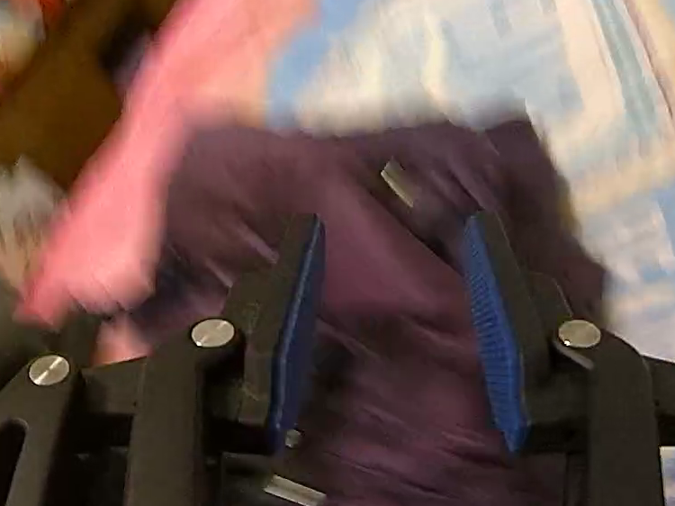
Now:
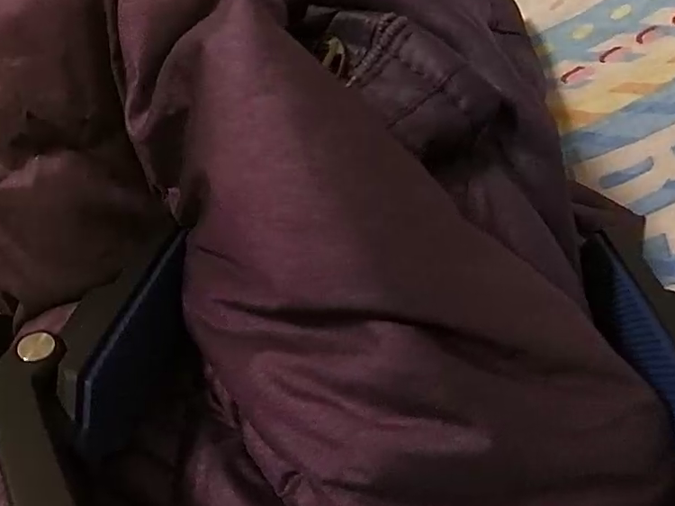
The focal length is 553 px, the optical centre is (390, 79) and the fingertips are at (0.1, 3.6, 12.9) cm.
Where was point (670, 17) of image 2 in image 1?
[637, 153]
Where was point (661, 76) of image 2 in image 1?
[628, 191]
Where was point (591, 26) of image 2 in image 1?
[594, 158]
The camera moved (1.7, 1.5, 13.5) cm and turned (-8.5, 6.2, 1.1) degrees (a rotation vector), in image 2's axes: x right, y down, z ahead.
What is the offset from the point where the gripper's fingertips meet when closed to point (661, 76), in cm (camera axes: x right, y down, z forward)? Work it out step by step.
Same point in image 1: (628, 191)
Lens distortion: too large to triangulate
Depth ≈ 14.3 cm
Right of the camera ≈ 7.6 cm
Down from the camera ≈ -0.1 cm
Offset = (right, down, depth) - fingertips = (7.6, -0.1, 14.3) - (0.1, 3.6, 12.9) = (7.5, -3.7, 1.4) cm
Between the fingers? no
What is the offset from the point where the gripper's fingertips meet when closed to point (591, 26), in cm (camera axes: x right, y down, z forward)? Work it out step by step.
Same point in image 1: (594, 158)
Lens distortion: too large to triangulate
Depth ≈ 16.6 cm
Right of the camera ≈ 6.3 cm
Down from the camera ≈ -1.7 cm
Offset = (right, down, depth) - fingertips = (6.3, -1.7, 16.6) - (0.1, 3.6, 12.9) = (6.2, -5.3, 3.7) cm
Between the fingers? no
